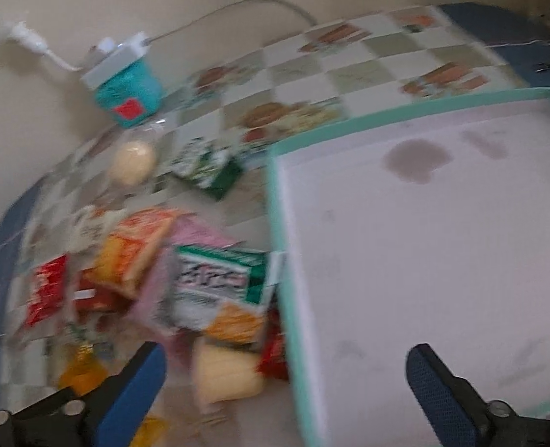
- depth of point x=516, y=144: 8 inches
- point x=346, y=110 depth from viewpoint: 11 inches
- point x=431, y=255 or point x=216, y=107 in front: point x=431, y=255
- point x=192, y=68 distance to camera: 18 inches
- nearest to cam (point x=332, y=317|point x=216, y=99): point x=332, y=317
